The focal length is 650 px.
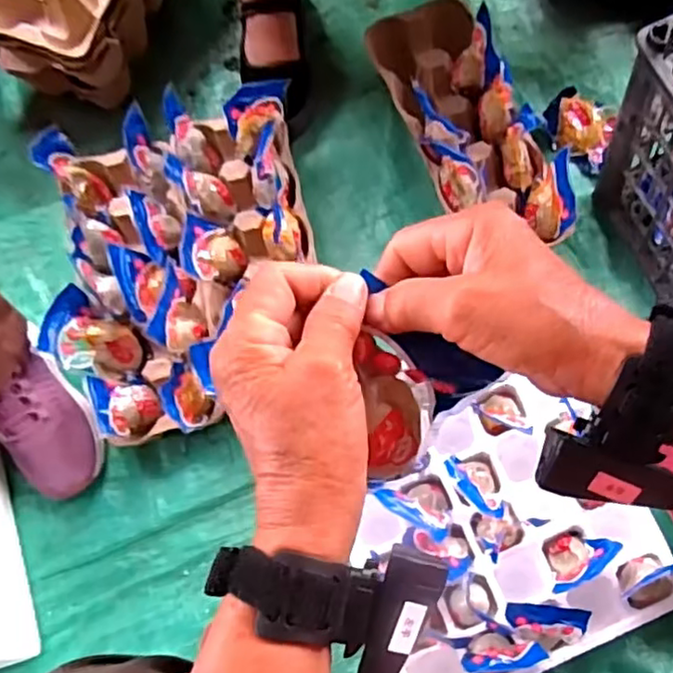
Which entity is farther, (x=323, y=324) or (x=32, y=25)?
(x=32, y=25)

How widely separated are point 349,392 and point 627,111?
24.92 inches

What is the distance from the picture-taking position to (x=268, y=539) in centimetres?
27.4

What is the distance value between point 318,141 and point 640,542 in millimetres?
703

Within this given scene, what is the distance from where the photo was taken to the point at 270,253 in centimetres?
89.9

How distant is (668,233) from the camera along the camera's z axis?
2.553 ft

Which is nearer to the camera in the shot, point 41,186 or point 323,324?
point 323,324

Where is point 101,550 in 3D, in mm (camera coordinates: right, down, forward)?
(-272, 266, 820)

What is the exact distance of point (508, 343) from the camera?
0.900 feet

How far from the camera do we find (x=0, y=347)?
0.815 m

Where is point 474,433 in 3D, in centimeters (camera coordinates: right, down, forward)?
(16.9, 12.0, 75.8)

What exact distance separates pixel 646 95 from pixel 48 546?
865 mm

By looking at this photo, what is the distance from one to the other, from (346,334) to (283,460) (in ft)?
0.216

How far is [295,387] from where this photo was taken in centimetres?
28.1

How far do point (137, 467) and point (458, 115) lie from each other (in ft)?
2.037

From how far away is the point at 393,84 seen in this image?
0.978 metres

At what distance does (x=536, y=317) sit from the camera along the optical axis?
0.890 feet

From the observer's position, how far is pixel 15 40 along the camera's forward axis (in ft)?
3.266

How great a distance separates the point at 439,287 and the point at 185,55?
3.075ft

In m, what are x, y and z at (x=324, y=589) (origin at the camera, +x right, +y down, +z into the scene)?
(-0.005, 0.106, 0.260)
